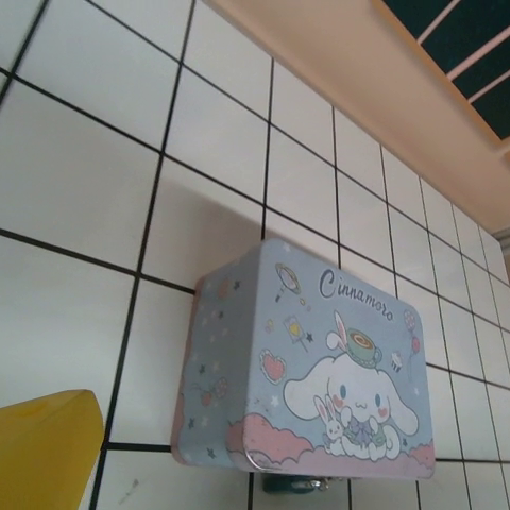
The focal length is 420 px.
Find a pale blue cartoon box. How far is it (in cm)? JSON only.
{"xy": [305, 374], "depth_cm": 23.8}
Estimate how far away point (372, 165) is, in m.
0.552
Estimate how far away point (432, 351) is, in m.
0.502
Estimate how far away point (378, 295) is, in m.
0.316
